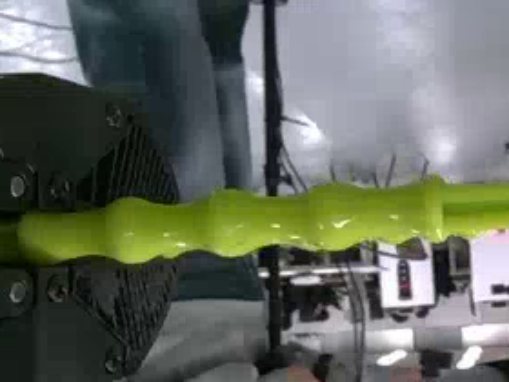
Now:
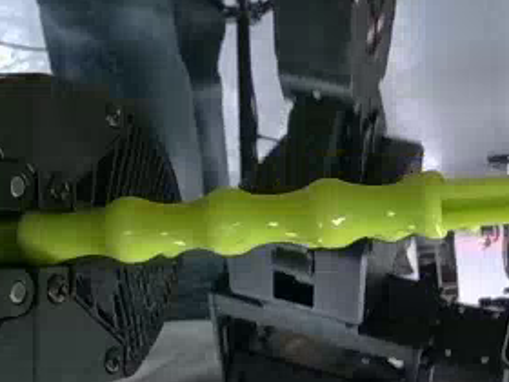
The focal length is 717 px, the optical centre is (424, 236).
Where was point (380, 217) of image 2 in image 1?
moved
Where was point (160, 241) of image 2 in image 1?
moved
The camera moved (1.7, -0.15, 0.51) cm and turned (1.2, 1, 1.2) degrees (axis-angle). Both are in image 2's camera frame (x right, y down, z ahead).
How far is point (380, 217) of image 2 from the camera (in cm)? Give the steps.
Same point in image 1: it moved, so can't triangulate
Depth ≈ 15.4 cm
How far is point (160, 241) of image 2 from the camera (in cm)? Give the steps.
Same point in image 1: it moved, so can't triangulate
Depth ≈ 14.9 cm
